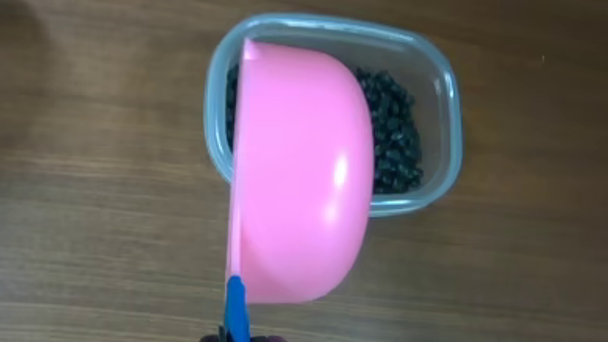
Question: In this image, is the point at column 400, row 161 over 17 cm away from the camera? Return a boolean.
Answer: true

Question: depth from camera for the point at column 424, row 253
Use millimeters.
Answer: The camera is 394 mm from the point at column 424, row 253.

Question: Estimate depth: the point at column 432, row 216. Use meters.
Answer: Roughly 0.403 m from the viewpoint.

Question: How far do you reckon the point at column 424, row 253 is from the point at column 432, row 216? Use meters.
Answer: My estimate is 0.030 m.

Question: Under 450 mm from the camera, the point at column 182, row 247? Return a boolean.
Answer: true

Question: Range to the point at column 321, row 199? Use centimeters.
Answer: I'd estimate 10.9 cm.

